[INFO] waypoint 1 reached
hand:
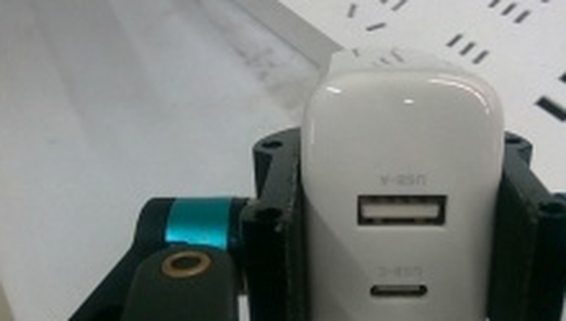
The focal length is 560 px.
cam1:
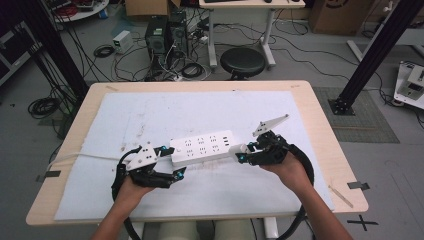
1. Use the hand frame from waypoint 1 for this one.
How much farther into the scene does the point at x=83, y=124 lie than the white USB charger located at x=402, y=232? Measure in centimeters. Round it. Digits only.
19
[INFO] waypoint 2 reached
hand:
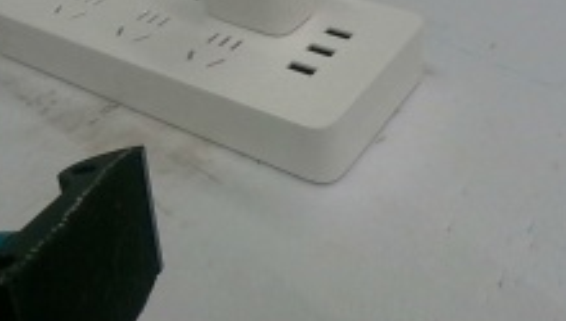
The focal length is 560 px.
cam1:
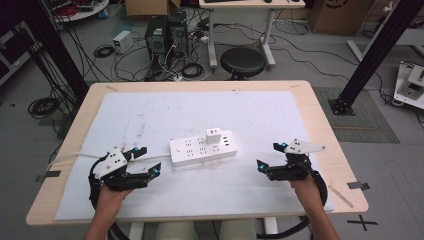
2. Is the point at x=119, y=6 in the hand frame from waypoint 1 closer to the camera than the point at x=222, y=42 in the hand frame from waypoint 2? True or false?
False.
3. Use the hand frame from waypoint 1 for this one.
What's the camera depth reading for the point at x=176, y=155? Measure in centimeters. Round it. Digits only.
26
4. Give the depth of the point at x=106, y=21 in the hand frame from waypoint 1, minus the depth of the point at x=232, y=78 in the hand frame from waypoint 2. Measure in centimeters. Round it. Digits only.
8
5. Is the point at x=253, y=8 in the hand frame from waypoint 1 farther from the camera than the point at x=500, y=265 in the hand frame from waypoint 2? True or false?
True.
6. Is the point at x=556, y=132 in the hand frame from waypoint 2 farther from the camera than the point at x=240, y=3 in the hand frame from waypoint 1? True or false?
False.
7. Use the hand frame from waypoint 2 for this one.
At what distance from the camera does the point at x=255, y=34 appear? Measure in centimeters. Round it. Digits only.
25
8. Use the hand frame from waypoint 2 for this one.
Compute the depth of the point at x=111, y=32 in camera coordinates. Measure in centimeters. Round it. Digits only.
26
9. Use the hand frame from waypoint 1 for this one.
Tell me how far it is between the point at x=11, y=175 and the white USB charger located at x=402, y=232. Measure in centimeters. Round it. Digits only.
23
